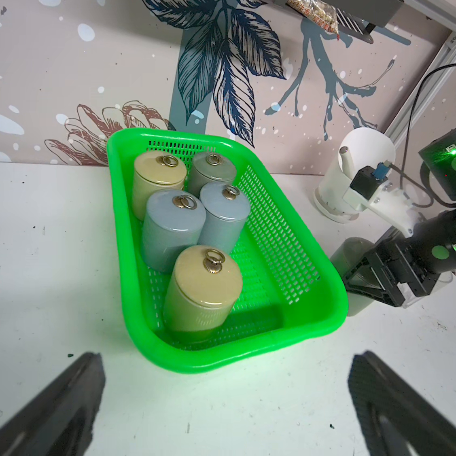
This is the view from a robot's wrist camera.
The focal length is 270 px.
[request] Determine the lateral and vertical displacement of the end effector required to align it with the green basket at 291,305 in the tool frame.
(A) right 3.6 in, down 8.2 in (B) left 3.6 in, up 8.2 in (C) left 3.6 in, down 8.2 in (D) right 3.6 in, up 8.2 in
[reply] A
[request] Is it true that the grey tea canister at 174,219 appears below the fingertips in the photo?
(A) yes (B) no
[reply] B
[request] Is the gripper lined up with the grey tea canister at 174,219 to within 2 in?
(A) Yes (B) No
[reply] B
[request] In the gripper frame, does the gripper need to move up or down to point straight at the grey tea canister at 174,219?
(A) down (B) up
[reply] A
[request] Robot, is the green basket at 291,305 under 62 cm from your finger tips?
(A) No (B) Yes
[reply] B
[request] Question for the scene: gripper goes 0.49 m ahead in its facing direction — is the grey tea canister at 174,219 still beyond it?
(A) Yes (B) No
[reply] B
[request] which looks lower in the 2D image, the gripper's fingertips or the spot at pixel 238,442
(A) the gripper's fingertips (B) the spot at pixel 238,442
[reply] B
